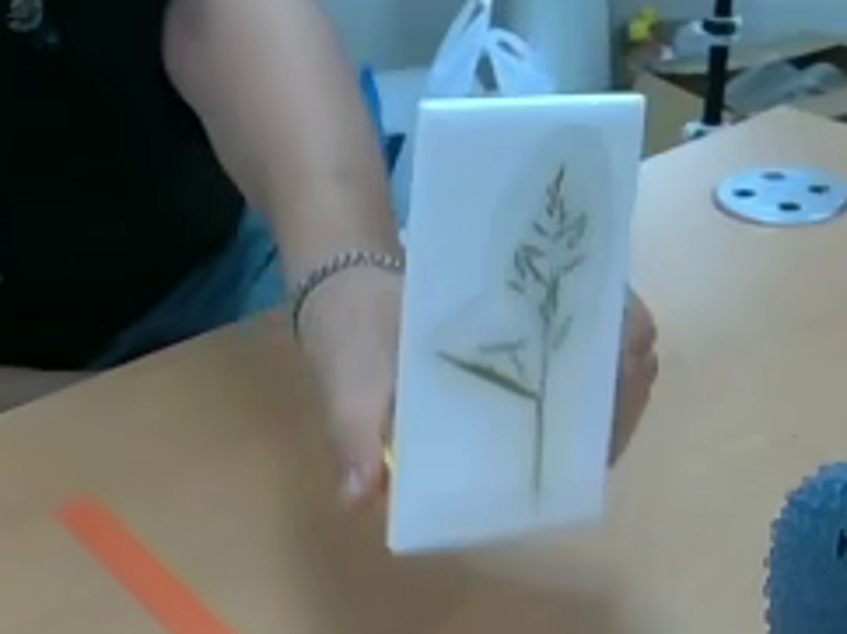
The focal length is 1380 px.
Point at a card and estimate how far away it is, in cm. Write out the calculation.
Location: (509, 313)
Endpoints: (502, 540), (530, 96)
Size in the image = sqrt((530 - 502)^2 + (540 - 96)^2) = 445 px
Physical size ≈ 13.7 cm
Depth = focal length * physical size / size in the image = 1380 * 13.7 / 445 = 42.5 cm
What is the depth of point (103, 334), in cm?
98.0
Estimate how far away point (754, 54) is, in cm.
254.5
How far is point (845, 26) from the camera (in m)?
2.677
